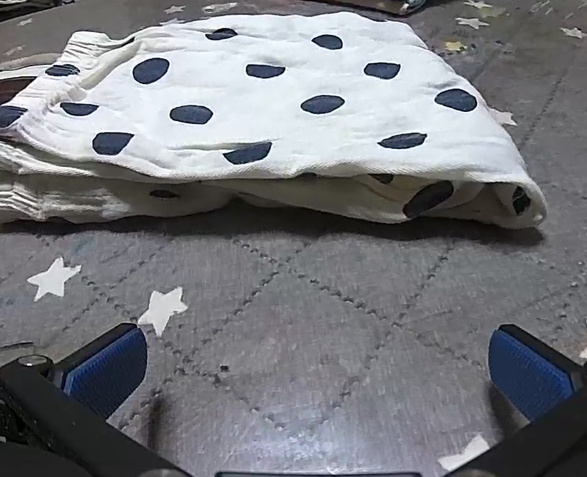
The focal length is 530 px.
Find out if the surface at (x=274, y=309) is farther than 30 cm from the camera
No
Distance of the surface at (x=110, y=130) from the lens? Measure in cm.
Somewhere near 22.6 cm.
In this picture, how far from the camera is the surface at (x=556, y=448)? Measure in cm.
Its depth is about 6.2 cm.
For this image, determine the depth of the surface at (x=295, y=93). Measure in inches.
Depth: 9.7 in.
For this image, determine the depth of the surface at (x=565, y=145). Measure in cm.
Depth: 24.4 cm.
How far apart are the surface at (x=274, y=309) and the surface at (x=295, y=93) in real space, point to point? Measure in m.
roughly 0.111 m
